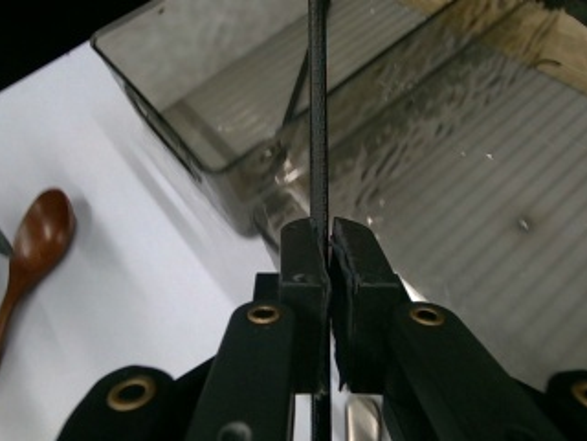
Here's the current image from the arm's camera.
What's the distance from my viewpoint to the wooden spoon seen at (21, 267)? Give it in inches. 10.1 in
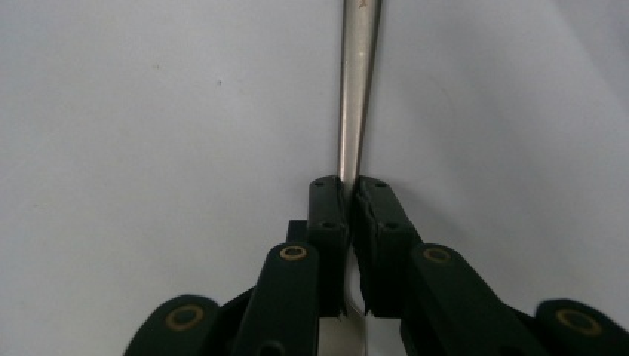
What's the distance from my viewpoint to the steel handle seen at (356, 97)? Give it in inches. 3.9 in
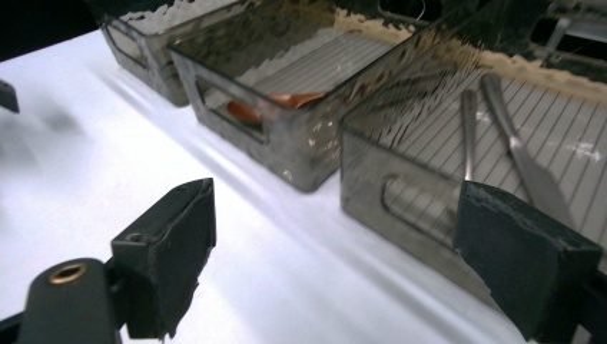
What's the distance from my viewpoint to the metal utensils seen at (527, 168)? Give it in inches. 9.0 in
